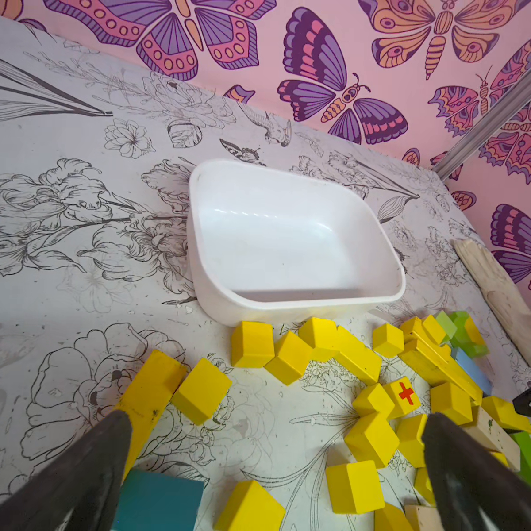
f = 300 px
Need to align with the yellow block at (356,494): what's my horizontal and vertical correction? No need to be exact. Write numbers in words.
Six centimetres right, sixteen centimetres down

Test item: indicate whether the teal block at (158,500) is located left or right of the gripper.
Left

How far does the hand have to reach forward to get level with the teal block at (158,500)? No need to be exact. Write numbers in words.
Four centimetres

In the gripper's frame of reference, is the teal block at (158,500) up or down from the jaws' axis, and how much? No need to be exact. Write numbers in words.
Eleven centimetres down

